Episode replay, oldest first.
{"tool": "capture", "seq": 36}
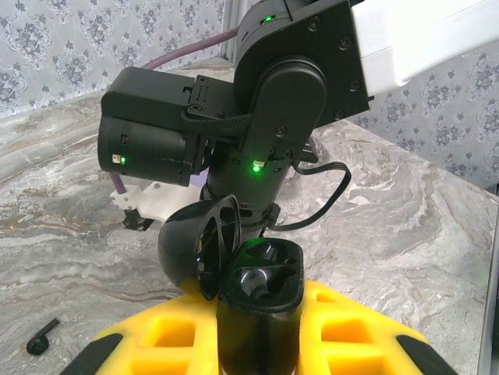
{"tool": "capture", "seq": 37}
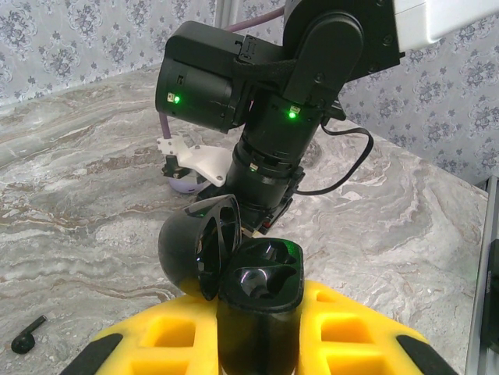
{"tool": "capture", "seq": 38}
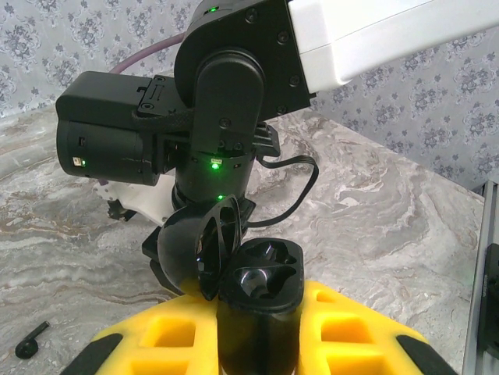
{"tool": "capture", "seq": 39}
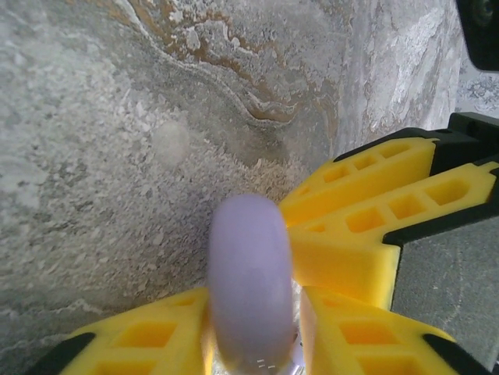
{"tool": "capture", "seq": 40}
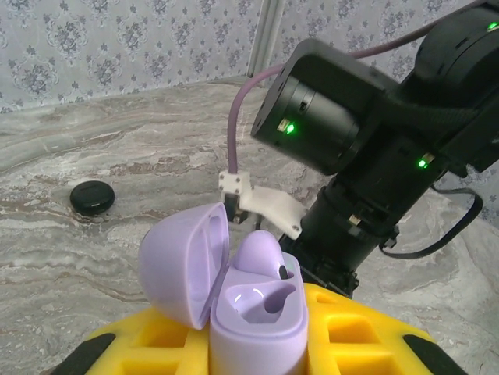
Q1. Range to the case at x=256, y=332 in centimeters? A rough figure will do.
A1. 6 centimetres

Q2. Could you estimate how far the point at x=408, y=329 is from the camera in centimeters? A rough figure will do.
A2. 6 centimetres

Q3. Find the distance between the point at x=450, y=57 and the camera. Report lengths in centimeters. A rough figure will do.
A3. 16 centimetres

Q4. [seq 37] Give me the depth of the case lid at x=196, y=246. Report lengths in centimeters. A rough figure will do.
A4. 7 centimetres

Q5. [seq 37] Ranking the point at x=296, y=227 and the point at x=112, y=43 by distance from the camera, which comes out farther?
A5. the point at x=112, y=43

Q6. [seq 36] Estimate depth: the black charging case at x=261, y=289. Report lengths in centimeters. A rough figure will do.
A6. 8 centimetres

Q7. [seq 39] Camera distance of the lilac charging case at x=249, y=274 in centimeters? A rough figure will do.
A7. 7 centimetres

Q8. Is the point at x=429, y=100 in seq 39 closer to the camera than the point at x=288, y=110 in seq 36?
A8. no

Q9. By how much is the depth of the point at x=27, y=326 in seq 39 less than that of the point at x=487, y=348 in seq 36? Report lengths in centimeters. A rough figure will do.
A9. 28 centimetres

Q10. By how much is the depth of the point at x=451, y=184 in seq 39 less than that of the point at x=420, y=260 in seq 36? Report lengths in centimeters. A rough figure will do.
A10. 34 centimetres

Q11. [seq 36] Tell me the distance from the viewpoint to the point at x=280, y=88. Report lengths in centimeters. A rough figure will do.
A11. 15 centimetres

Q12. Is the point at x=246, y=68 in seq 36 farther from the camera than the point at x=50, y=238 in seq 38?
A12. no

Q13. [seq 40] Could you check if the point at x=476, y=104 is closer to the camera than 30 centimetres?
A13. yes

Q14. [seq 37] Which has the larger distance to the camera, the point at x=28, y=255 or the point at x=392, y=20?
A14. the point at x=28, y=255

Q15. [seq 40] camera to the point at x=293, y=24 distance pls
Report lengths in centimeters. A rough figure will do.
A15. 77 centimetres

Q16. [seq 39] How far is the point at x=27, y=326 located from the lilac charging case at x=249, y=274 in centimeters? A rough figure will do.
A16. 5 centimetres

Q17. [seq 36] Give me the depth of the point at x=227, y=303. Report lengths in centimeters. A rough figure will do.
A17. 7 centimetres

